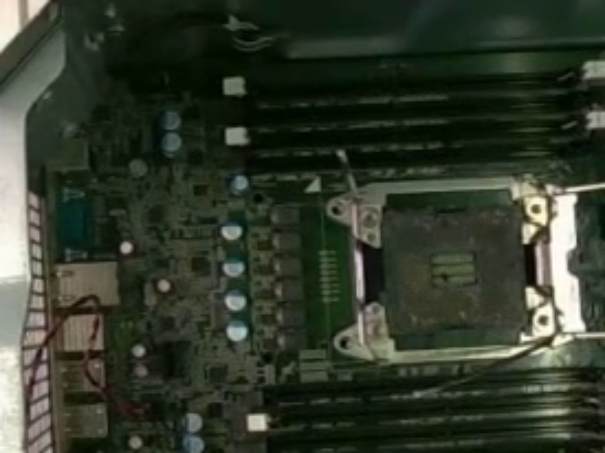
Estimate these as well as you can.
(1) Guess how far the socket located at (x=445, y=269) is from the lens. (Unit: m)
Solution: 0.370 meters.
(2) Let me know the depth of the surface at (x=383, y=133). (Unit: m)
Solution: 0.372 meters.
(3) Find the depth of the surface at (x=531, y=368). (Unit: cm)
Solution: 36.9 centimeters.
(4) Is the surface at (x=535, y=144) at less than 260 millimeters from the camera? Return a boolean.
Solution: False
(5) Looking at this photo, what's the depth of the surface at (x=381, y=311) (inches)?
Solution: 14.3 inches.
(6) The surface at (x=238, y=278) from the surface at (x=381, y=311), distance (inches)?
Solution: 2.4 inches.
